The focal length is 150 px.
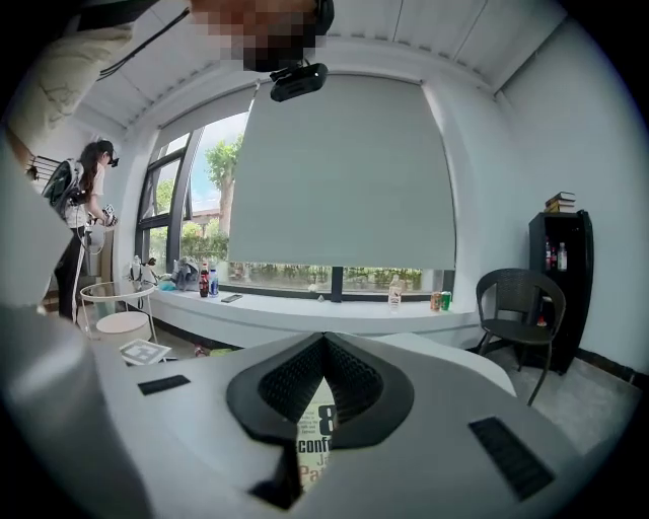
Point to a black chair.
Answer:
[522, 303]

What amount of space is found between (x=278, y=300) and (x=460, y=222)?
58.52 inches

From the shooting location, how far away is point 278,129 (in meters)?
1.022

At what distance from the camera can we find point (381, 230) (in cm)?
98.9

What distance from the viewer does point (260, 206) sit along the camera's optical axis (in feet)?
3.419

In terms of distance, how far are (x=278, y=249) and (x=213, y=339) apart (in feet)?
2.611

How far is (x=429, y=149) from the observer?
0.949 meters

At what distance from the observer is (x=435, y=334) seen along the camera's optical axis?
76.2 centimetres

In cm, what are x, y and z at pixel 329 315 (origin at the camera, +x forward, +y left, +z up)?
(82.7, -2.7, -32.7)

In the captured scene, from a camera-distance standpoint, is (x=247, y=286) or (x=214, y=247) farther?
(x=214, y=247)

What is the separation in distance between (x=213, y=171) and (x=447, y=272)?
2338 mm

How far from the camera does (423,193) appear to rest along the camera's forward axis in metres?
0.965

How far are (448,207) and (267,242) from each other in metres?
1.394

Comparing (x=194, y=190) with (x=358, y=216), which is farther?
(x=194, y=190)

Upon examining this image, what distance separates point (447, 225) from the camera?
0.957 m

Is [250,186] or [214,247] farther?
[214,247]

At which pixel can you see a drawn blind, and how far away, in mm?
[340, 171], 1000 mm

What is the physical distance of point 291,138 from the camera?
101.7 cm

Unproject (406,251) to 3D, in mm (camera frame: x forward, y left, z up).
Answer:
(980, -565, 40)
